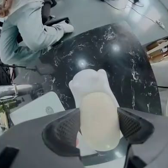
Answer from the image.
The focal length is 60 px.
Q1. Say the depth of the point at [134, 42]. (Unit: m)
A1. Estimated at 0.133 m.

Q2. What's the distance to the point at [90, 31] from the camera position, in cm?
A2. 15.8 cm, roughly.

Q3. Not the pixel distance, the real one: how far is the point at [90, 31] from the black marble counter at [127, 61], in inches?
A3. Just about 5.6 in.

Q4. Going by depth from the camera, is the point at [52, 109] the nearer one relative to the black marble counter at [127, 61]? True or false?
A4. false

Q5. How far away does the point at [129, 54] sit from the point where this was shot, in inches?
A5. 5.6 in or so.

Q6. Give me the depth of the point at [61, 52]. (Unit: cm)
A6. 17.9 cm from the camera.

